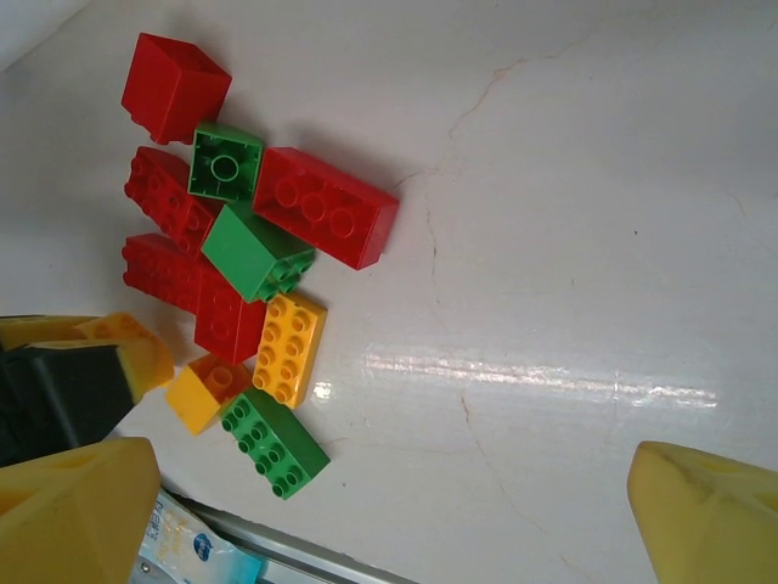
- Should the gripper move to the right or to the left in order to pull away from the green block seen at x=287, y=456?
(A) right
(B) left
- (A) right
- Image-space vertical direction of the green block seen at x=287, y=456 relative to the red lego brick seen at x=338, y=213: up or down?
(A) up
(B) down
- (B) down
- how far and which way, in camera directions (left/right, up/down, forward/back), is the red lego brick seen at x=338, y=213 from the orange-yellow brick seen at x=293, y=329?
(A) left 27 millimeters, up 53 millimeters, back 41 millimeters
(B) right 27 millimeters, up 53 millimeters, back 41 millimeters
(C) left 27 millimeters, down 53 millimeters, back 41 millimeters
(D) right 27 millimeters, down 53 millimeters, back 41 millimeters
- (B) right 27 millimeters, up 53 millimeters, back 41 millimeters
